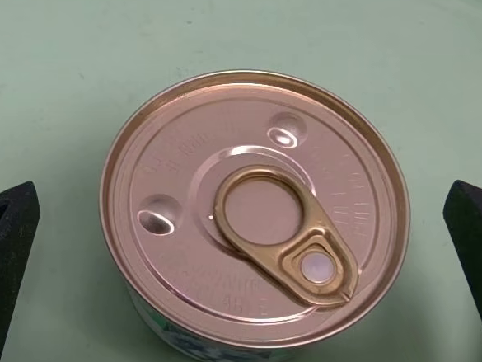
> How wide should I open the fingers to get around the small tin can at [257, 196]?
6.6 cm
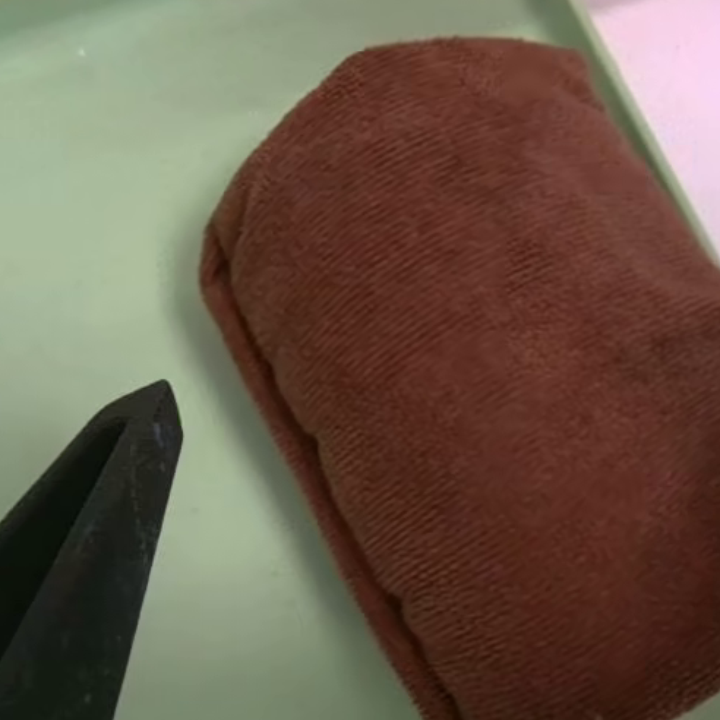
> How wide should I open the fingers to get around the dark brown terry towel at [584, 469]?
8.4 cm
